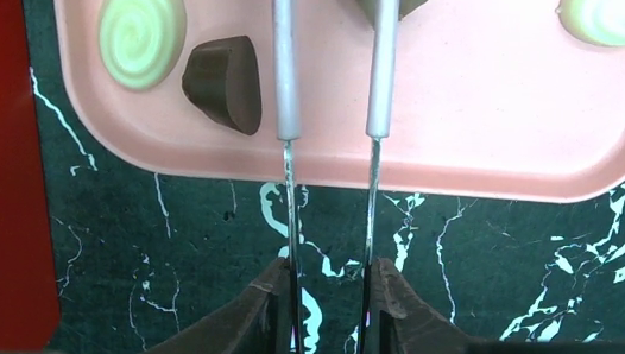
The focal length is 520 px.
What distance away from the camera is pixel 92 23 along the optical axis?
0.591ft

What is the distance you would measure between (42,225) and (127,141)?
5.2 cm

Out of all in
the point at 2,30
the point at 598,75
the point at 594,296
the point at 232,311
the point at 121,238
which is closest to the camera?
the point at 232,311

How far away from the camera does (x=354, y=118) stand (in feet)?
0.652

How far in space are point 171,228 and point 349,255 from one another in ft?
0.252

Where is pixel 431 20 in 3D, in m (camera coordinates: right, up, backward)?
(0.043, 0.056, -0.185)

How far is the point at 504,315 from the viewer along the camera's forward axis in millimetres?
245

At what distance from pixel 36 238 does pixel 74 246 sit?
0.018 m

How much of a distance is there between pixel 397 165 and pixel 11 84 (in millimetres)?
138

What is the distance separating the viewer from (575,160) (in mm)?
208

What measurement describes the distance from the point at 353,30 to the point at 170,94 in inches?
2.74

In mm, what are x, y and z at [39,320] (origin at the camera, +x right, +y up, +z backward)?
(-109, -58, -213)

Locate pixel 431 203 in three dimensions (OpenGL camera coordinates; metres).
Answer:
(0.052, -0.012, -0.218)

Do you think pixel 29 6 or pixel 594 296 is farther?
pixel 594 296

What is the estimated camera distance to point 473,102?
19.7cm

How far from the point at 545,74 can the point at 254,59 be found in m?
0.110

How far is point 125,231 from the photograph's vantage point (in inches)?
8.62

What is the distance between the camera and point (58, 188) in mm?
210

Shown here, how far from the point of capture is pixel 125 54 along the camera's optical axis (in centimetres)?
17.3

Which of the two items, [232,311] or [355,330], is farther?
[355,330]

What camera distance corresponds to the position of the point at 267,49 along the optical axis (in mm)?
187

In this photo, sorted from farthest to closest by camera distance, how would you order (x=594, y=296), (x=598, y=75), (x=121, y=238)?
(x=594, y=296) → (x=121, y=238) → (x=598, y=75)
